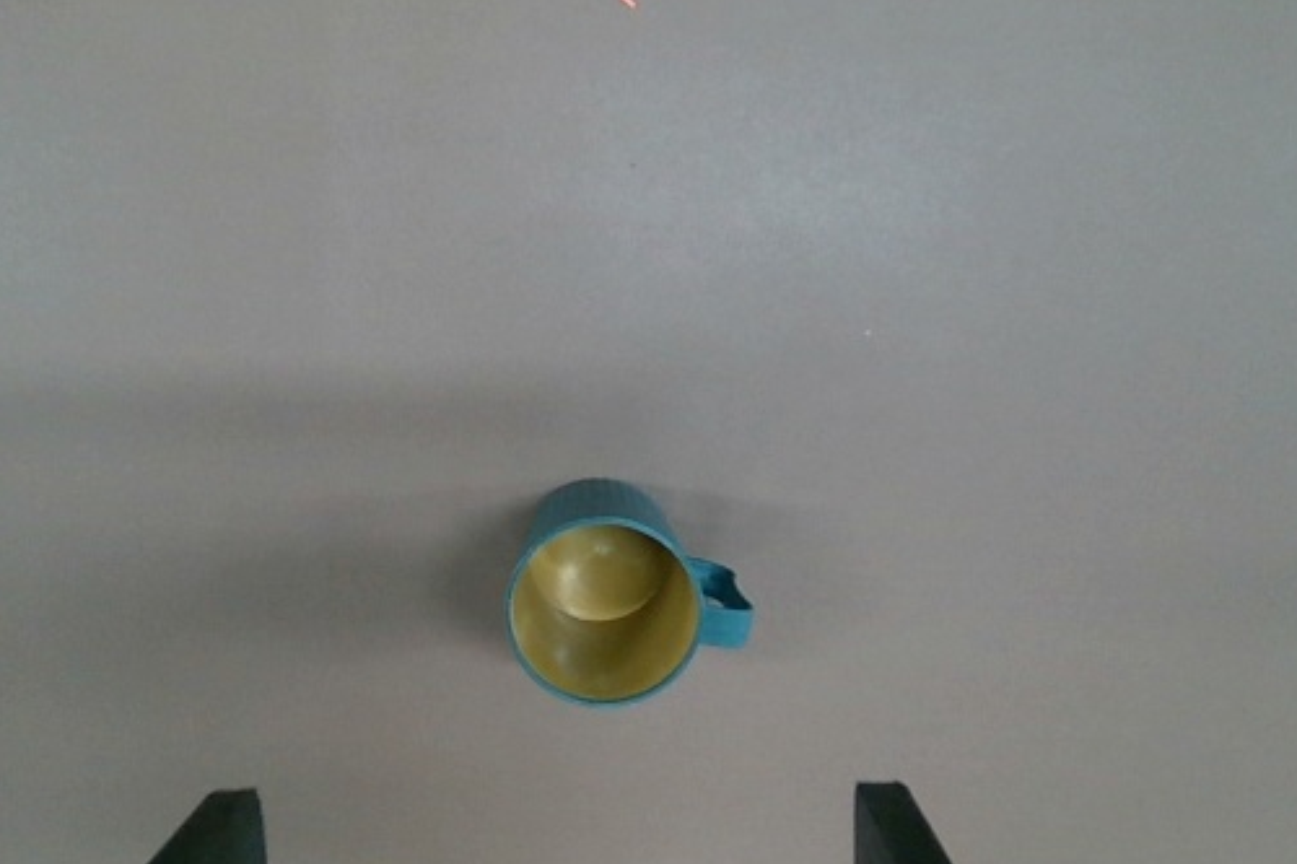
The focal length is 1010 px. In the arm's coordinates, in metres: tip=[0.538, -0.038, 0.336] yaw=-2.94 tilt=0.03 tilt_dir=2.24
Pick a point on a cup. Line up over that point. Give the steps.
Cup: pixel (608, 621)
Where the gripper would land: (588, 462)
Error right in the image ~ 0.008 m
Error up in the image ~ -0.079 m
Image right, in the arm's axes = (cos(yaw), sin(yaw)) = (cos(-2.94), sin(-2.94)) = (-0.980, -0.200)
Image up, in the arm's axes = (-sin(yaw), cos(yaw)) = (0.200, -0.980)
Move = error right * image right + error up * image up = 0.008 * (-0.980, -0.200) + (-0.079) * (0.200, -0.980) = (-0.024, 0.076) m
Goal = tip + move = (0.538, -0.038) + (-0.024, 0.076) = (0.514, 0.038) m
Distance to move = sqrt((-0.024)**2 + 0.076**2) = 0.080 m
Lined up before moving (within 0.02 m)? 0.080 >= 0.02, so no
